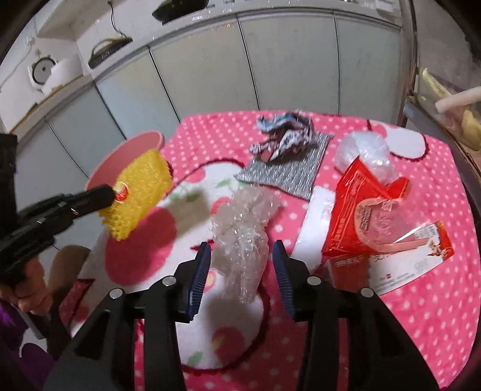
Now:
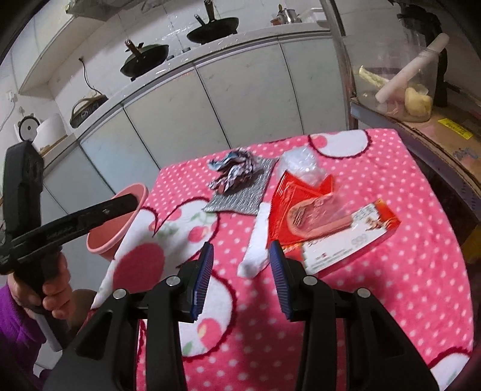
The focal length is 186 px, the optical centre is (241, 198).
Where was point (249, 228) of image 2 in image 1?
[296, 215]
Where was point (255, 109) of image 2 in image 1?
[294, 77]
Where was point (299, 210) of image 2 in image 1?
[366, 210]
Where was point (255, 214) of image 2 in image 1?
[306, 199]
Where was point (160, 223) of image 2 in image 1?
[175, 183]
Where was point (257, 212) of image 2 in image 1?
[309, 197]
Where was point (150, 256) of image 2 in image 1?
[159, 225]
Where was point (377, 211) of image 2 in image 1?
[439, 235]
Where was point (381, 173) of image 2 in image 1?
[435, 189]
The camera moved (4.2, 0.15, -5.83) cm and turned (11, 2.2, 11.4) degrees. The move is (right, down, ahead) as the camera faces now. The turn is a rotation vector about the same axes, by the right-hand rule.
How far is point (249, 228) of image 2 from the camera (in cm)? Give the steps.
Same point in image 1: (296, 215)
Lens distortion: small
Without the rotation = (296, 215) rotated by (-11, -2.2, -11.4) degrees = (296, 241)
Shift in x = 296 − 249 = 47 px
Pixels from centre = 296 − 241 = 55 px
Depth = (focal length × move right − pixels from centre × move ahead) ÷ shift = (186 × 4.2 − 55 × (-5.83)) ÷ 47 = (781.2 − (-320.65)) ÷ 47 = 1101.85 ÷ 47 = 23.4 cm
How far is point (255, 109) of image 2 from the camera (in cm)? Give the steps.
Same point in image 1: (294, 77)
Lens distortion: too large to triangulate
Depth ≈ 80.4 cm
